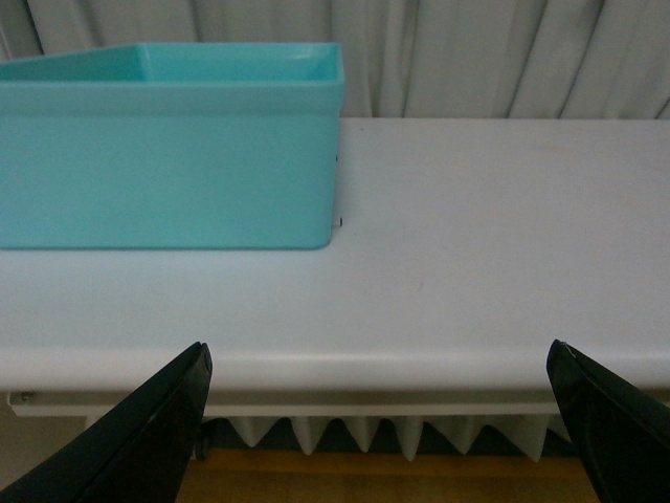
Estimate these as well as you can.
<question>Given the surface at (x=484, y=332) and the surface at (x=384, y=261), return the one farther from the camera. Format: JSON</question>
<answer>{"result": "surface at (x=384, y=261)"}</answer>
<question>Do you think the surface at (x=656, y=274) or the surface at (x=328, y=321) is closer to the camera? Format: JSON</question>
<answer>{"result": "surface at (x=328, y=321)"}</answer>
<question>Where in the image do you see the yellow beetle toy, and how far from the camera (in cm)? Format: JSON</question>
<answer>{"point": null, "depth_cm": null}</answer>
